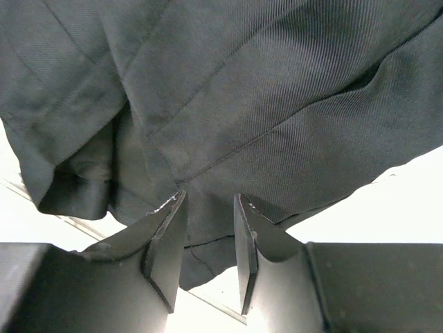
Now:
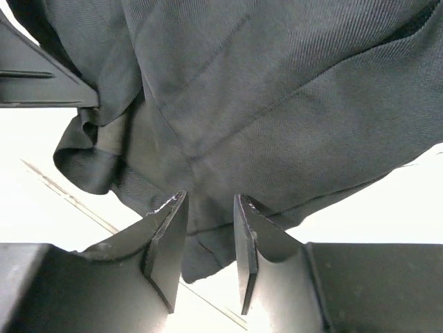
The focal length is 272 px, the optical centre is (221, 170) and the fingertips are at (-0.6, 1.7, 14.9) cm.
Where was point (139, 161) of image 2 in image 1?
[132, 183]
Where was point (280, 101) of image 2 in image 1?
[258, 138]
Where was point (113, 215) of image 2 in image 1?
[111, 231]
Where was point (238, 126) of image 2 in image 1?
[221, 157]
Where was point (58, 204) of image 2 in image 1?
[57, 226]
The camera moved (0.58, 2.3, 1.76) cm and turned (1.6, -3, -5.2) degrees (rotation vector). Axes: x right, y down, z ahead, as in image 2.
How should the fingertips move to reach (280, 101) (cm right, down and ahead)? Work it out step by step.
Match in image 1: (258, 138)
Lens distortion: small
With the camera's turn undone = (258, 138) rotated by (-1.6, 3, 5.2) degrees = (275, 150)
Disparity in y = 150 − 101 = 49 px
Pixels from centre = 150 − 170 = -20 px
Depth = (focal length × move down − pixels from centre × move ahead) ÷ disparity = (272 × 2.3 − (-20) × 1.76) ÷ 49 = (625.6 − (-35.2)) ÷ 49 = 660.8 ÷ 49 = 13.5 cm
Right of the camera = (x − centre x) × depth ÷ focal length = (280 − 221) × 13.5 ÷ 272 = 2.9 cm
Down from the camera = (y − centre y) × depth ÷ focal length = (101 − 170) × 13.5 ÷ 272 = -3.4 cm
Offset = (right, down, depth) − fingertips = (2.9, -3.4, 13.5) − (-0.6, 1.7, 14.9) = (3.5, -5.1, -1.4) cm
Between the fingers? no
